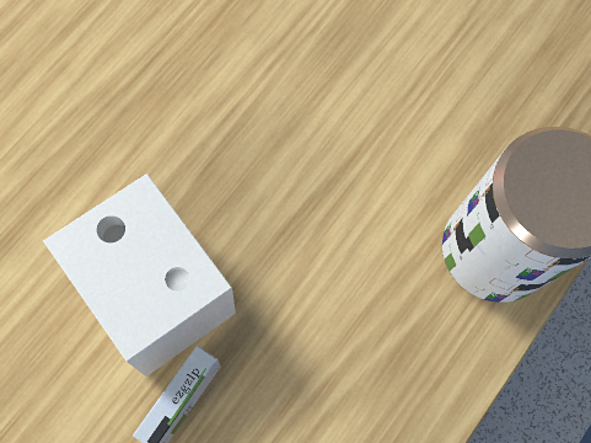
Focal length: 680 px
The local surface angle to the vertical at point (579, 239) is 90°.
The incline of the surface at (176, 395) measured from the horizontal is 0°.
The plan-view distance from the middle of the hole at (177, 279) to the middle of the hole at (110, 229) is 2 in.
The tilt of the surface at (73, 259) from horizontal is 0°.
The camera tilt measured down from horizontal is 70°.
